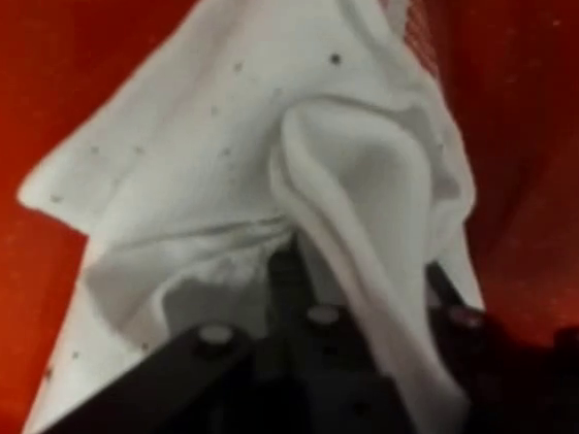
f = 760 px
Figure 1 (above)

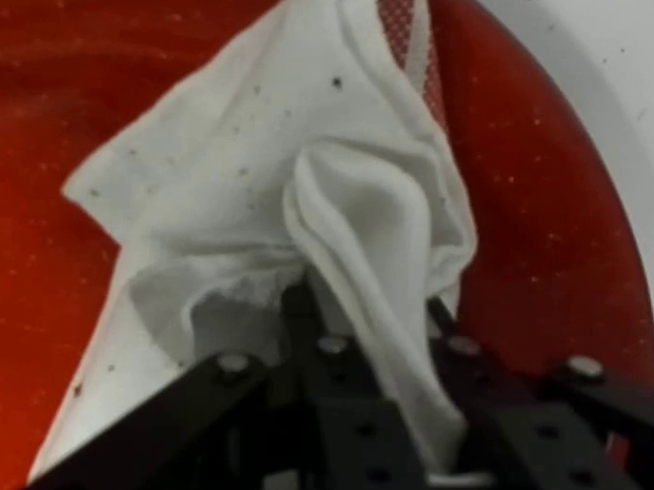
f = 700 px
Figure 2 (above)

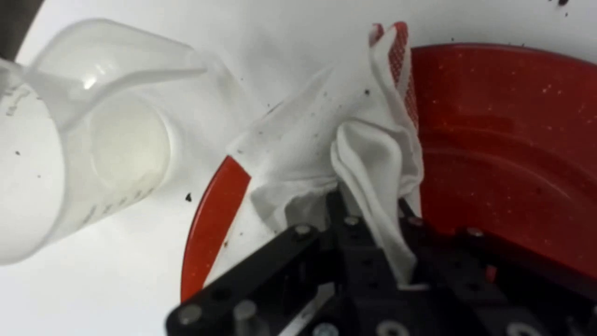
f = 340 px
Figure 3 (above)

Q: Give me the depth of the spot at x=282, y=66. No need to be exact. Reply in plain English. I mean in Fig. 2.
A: Around 143 mm.
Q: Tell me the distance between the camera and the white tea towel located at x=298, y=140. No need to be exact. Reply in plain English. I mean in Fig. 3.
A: Looks like 153 mm.
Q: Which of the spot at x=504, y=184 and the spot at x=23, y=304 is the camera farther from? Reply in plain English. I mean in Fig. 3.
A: Probably the spot at x=23, y=304.
